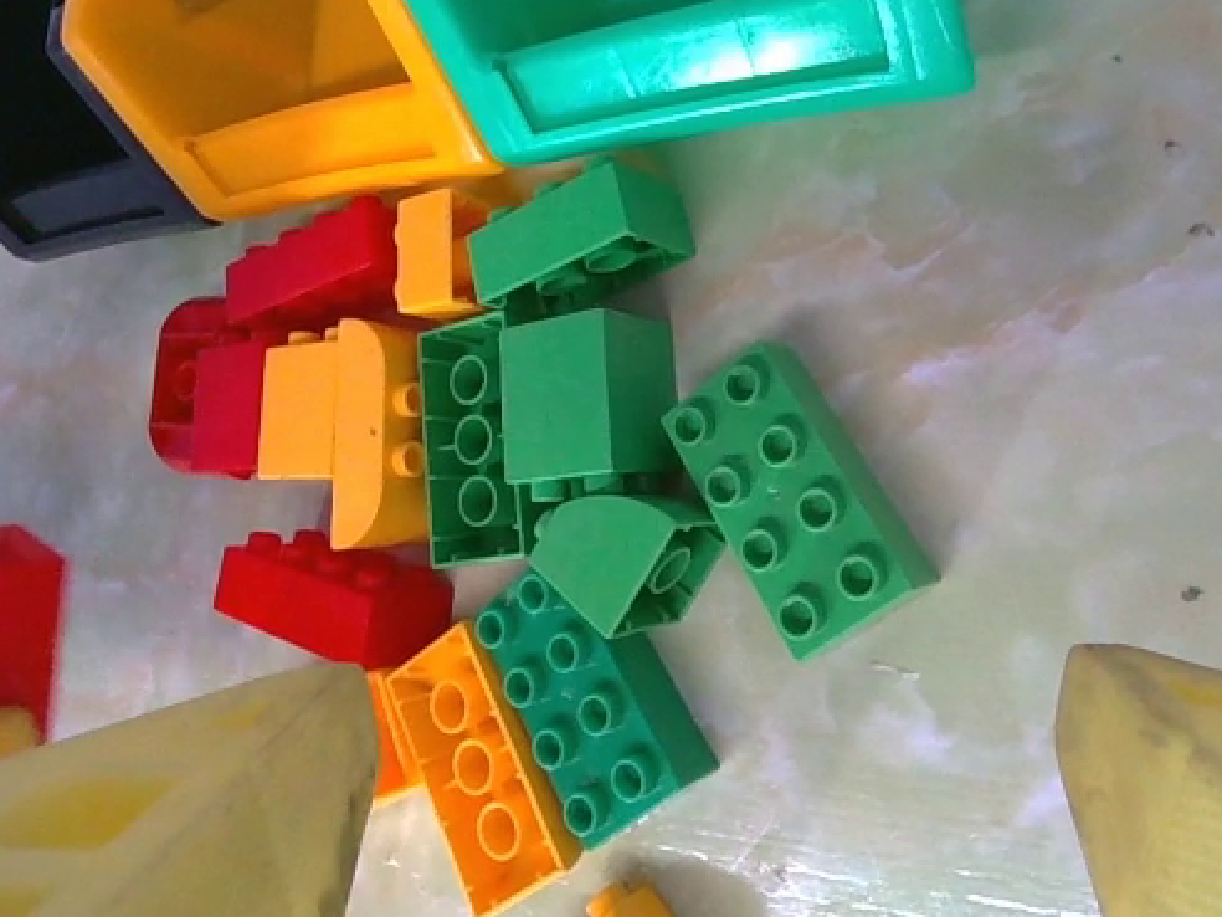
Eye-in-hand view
### If the orange brick @ (x=505, y=831) were picked up and set down at the green lego @ (x=808, y=520), which way would it have moved across the image: left or right?
right

### Is the green lego @ (x=808, y=520) narrow enough to fit between fingers that open to 8 cm?
yes

### If someone slid the green lego @ (x=808, y=520) over to the orange brick @ (x=505, y=831), would it travel up or down in the frame?
down

